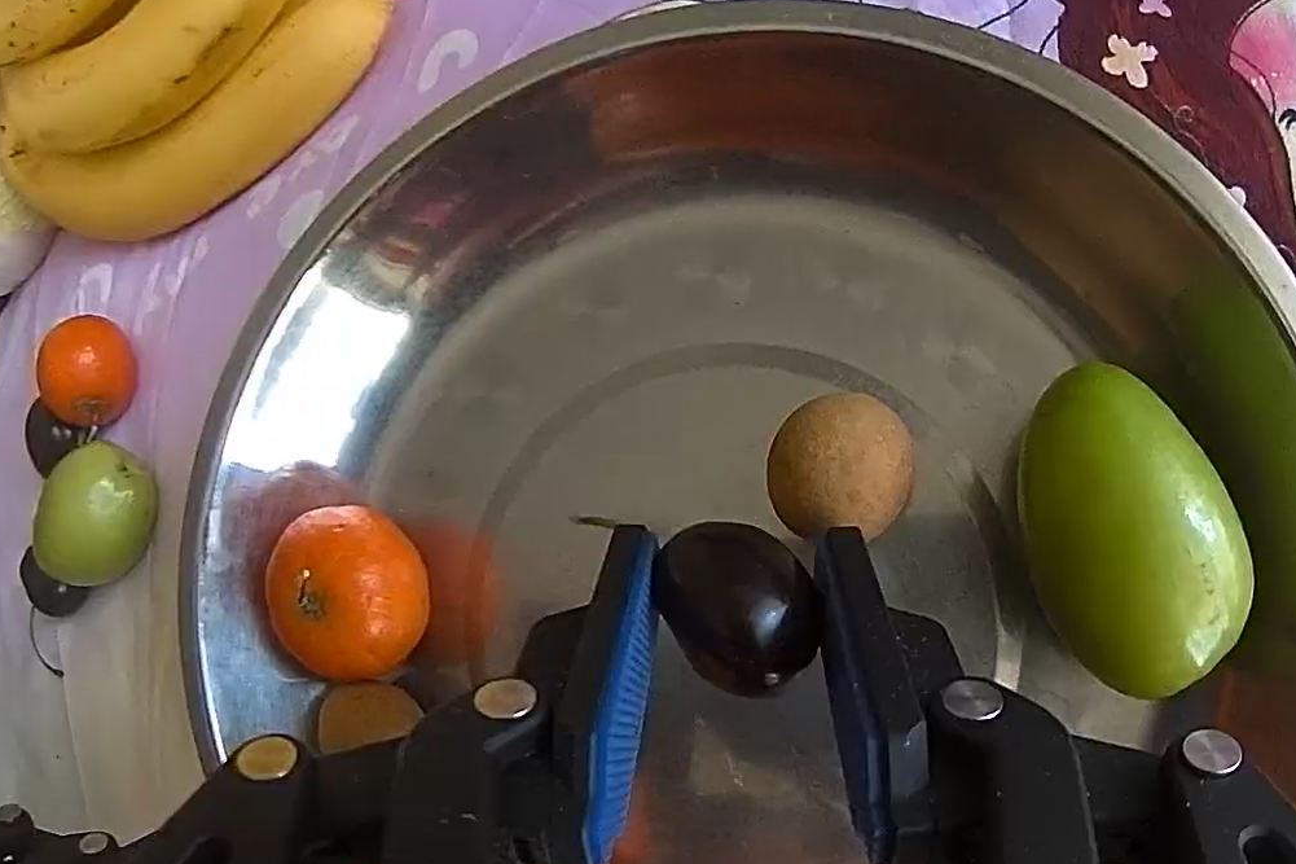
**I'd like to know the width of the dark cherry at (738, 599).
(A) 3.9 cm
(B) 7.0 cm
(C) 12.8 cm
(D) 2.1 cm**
(D)

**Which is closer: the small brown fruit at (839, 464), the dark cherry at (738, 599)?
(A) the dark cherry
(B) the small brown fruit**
(A)

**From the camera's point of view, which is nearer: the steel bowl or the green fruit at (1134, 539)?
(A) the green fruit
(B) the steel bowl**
(A)

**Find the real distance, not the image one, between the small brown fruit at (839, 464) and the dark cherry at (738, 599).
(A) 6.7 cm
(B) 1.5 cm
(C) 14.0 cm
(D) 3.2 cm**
(D)

